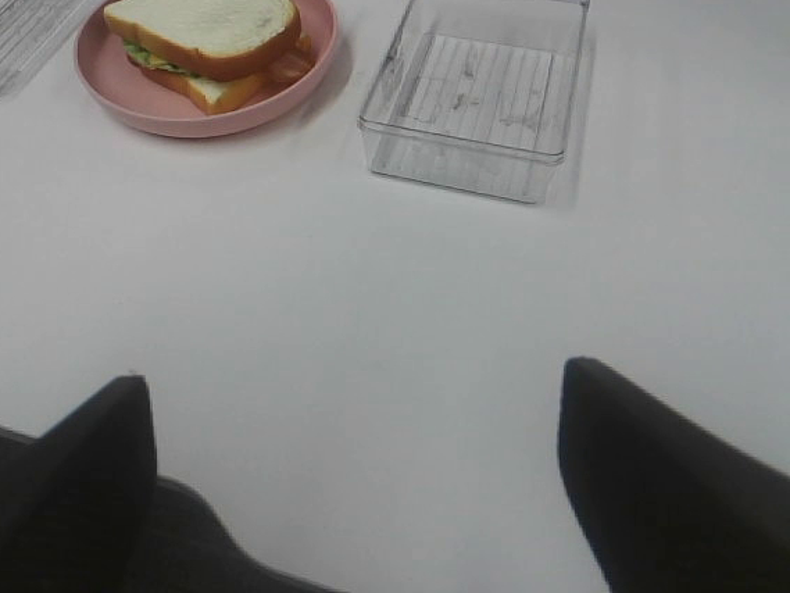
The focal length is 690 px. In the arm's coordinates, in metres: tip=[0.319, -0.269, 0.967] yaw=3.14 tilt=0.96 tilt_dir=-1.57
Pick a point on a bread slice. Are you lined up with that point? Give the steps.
Bread slice: pixel (211, 17)
Spot straight below the gripper: below the picture
Offset right in the picture ≈ -0.089 m
Offset up in the picture ≈ 0.379 m
Picture right, in the arm's axes = (cos(yaw), sin(yaw)) = (cos(3.14), sin(3.14)) = (-1.000, 0.002)
Picture up, in the arm's axes = (-sin(yaw), cos(yaw)) = (-0.002, -1.000)
Move = offset right · picture right + offset up · picture up = -0.089 · (-1.000, 0.002) + 0.379 · (-0.002, -1.000) = (0.088, -0.379) m
Target = tip + move = (0.319, -0.269) + (0.088, -0.379) = (0.407, -0.648) m
Distance to move = √(0.088² + (-0.379)²) = 0.389 m
Lined up (within 0.02 m)? 0.389 ≥ 0.02, so no
